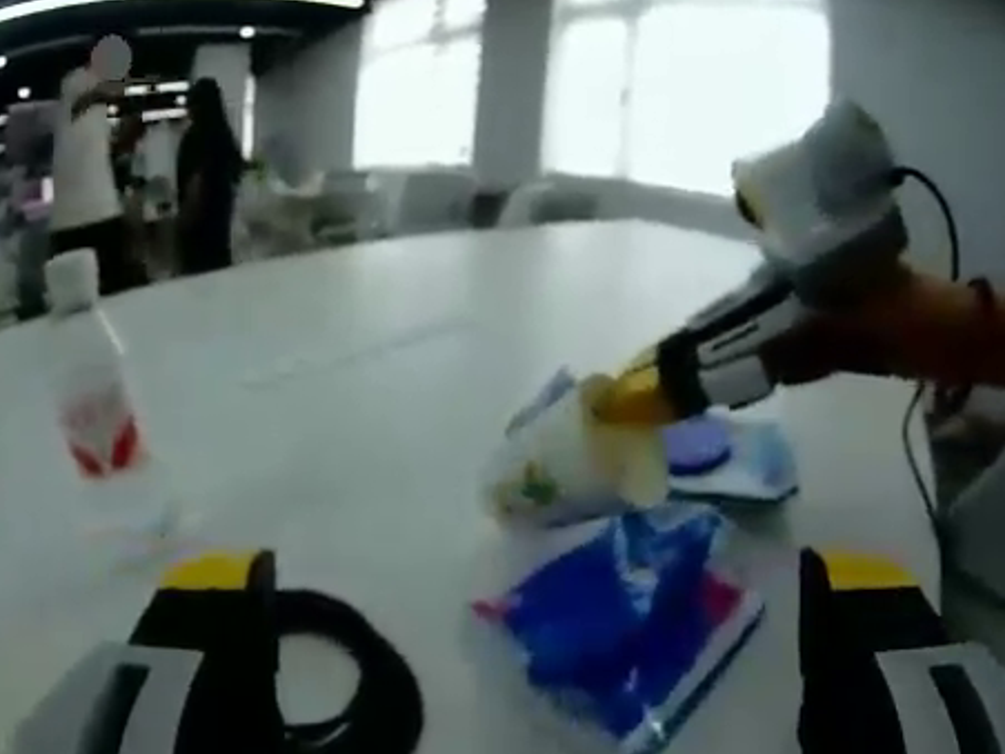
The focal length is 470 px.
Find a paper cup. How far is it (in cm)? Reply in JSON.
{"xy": [568, 468], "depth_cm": 20.6}
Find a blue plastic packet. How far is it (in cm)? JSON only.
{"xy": [628, 628], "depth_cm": 17.4}
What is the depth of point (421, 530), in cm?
26.2
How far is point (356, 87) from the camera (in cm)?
384.3
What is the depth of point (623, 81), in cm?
236.2
